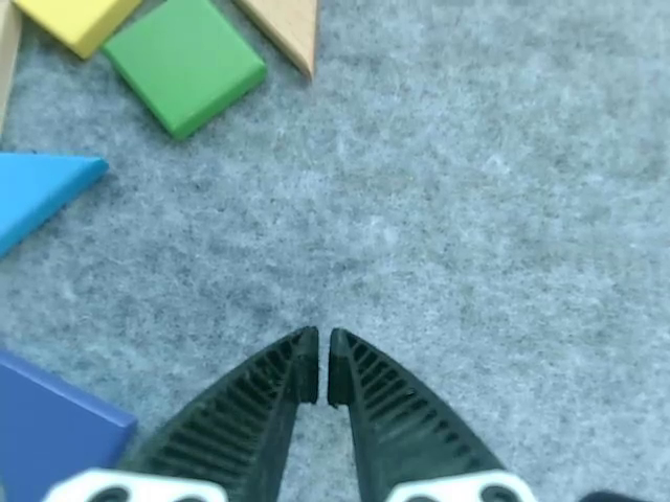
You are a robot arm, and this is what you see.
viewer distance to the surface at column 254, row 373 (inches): 4
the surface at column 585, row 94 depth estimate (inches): 6
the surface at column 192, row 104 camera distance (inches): 5
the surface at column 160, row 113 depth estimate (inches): 5
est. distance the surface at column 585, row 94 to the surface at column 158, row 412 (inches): 6
